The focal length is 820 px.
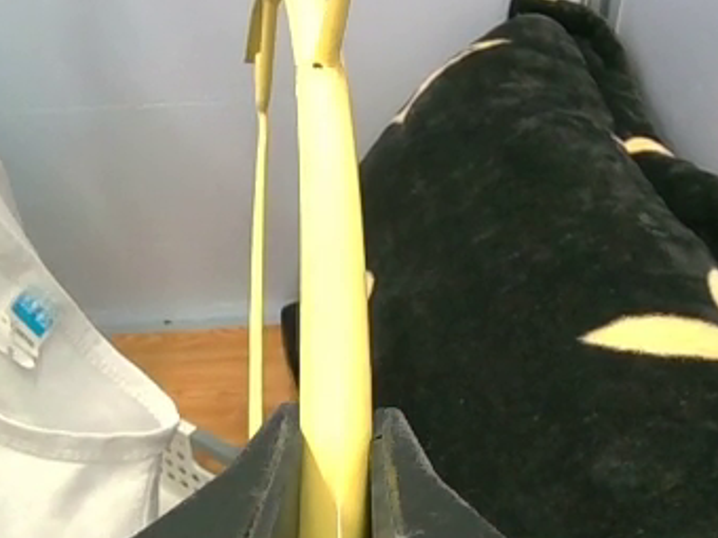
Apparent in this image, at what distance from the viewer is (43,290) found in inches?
12.85

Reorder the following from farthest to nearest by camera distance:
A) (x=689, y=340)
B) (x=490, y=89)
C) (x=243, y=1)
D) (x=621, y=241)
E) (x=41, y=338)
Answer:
(x=243, y=1), (x=490, y=89), (x=621, y=241), (x=689, y=340), (x=41, y=338)

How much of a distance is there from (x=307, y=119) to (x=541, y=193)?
32.4 cm

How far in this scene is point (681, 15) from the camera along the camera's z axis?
614mm

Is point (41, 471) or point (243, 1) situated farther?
point (243, 1)

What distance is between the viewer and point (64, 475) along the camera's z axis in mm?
340

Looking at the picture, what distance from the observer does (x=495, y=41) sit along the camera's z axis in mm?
668

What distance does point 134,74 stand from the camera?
29.71 inches

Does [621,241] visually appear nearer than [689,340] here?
No

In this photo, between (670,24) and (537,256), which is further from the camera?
(670,24)

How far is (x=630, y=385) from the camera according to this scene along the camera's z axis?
0.343 m

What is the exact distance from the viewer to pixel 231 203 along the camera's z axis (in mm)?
837

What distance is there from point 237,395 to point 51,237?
253mm

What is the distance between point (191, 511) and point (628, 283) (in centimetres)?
33.9

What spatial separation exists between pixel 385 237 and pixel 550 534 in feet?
0.855

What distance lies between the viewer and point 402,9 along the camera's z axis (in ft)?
2.430

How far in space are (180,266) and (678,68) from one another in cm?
51.9

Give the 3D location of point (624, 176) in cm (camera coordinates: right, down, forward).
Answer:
(16.0, -5.6, 49.6)

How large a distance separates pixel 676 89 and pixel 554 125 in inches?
5.99

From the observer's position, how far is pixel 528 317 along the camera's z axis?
39.6cm

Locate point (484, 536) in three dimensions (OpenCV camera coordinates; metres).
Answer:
(0.013, 0.029, 0.086)

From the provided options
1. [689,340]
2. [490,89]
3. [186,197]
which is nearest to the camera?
[689,340]

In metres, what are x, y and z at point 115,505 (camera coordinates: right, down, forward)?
(-0.104, 0.101, 0.345)
